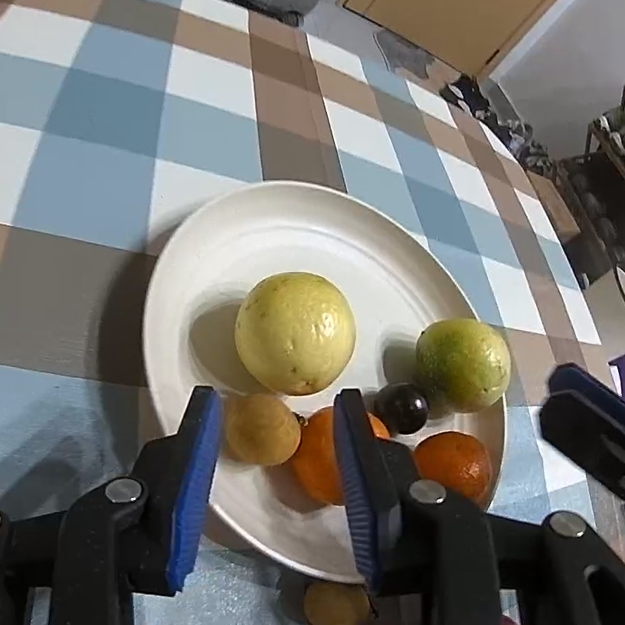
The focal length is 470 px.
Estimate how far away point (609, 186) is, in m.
1.45
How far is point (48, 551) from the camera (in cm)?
6.6
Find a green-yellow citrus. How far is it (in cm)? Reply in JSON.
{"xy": [463, 364], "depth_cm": 21.3}
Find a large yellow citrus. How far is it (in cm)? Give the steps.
Location: (296, 331)
Endpoints: (294, 272), (294, 396)
Span in pixels = 396 - 272 = 124 px
True span ≈ 4.8 cm
Depth = focal length × true span / span in pixels = 470 × 4.8 / 124 = 18.2 cm
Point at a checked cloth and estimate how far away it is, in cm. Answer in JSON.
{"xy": [1, 158], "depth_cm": 20.0}
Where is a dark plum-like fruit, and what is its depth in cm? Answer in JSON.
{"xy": [404, 407], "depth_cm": 20.8}
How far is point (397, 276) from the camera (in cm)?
27.3
